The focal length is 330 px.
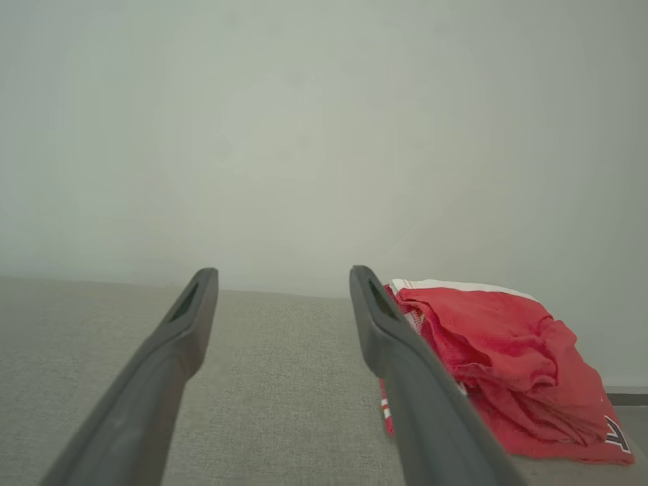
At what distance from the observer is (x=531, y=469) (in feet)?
0.81

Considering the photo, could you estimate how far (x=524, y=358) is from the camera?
0.25 m

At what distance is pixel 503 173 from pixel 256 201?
1.360 ft

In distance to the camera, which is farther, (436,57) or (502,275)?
(502,275)

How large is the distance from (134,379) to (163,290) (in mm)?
400

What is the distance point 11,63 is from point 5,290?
1.231 feet

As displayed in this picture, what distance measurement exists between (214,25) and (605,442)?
0.66m

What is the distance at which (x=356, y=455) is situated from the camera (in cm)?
23.1

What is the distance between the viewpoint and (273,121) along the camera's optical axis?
20.93 inches

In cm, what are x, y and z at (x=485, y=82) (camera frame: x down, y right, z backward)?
(-24.1, 24.1, -52.9)

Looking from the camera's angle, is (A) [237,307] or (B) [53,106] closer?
(A) [237,307]

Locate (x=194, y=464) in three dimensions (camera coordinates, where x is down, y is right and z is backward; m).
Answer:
(0.151, -0.089, -0.205)

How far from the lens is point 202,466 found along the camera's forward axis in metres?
0.20

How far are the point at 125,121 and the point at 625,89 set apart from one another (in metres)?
0.78

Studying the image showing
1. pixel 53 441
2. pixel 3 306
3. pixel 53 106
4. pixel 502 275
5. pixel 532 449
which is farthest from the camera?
pixel 502 275

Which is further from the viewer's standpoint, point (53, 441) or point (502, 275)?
point (502, 275)

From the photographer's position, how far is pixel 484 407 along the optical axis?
266mm

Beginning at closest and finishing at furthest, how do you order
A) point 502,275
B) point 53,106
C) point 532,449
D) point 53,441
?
1. point 53,441
2. point 532,449
3. point 53,106
4. point 502,275

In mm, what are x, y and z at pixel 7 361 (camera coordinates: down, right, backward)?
(105, -285, -257)

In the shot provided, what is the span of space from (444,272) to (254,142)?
0.41 metres

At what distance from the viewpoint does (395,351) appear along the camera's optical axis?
78mm

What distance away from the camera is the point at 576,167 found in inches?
22.65

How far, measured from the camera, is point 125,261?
23.22 inches
